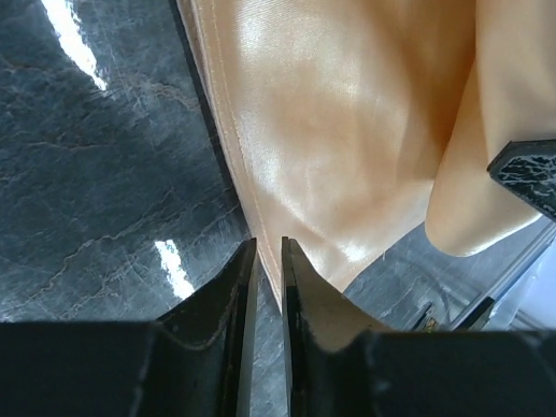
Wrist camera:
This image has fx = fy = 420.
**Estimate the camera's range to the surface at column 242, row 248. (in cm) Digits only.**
13

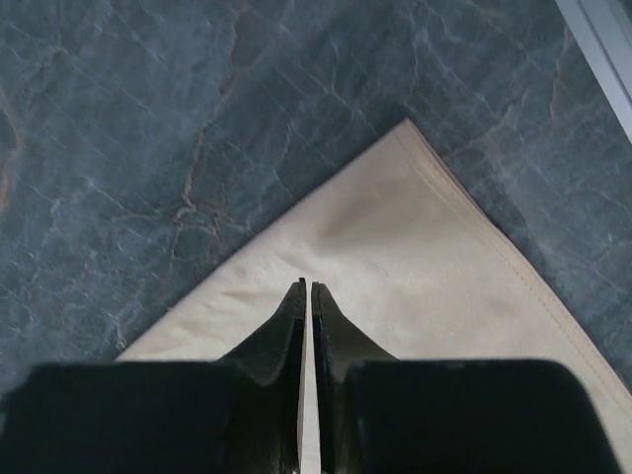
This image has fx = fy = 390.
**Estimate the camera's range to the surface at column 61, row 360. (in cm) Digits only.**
24

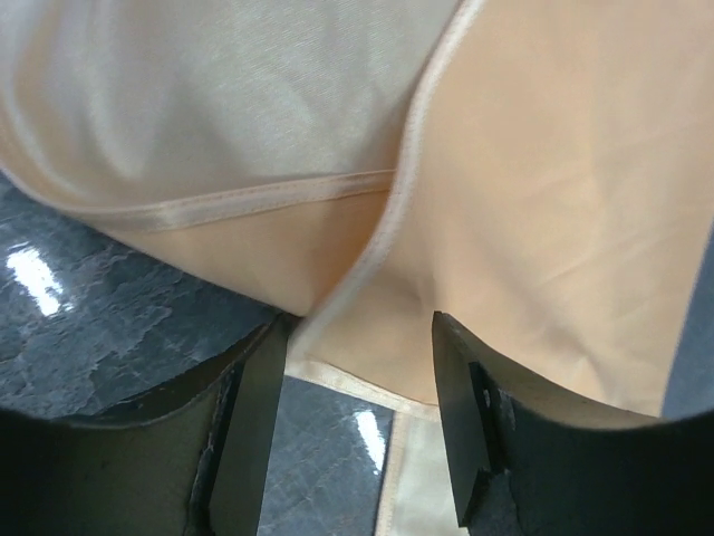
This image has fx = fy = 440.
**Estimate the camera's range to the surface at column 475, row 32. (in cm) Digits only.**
16

